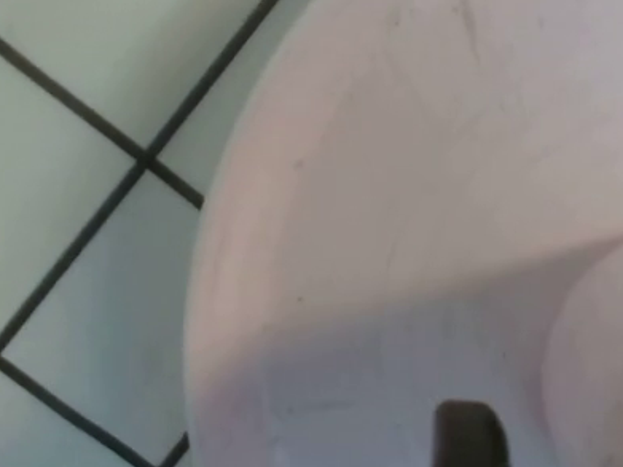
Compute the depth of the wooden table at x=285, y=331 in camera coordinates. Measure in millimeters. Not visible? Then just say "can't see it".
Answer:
can't see it
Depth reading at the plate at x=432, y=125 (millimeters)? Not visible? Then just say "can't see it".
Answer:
Roughly 185 millimeters from the viewpoint.
